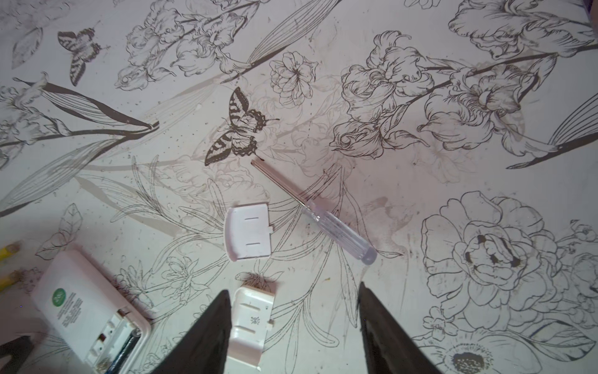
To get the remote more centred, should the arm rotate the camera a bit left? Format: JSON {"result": "yes"}
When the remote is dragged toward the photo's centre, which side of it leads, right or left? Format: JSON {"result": "right"}
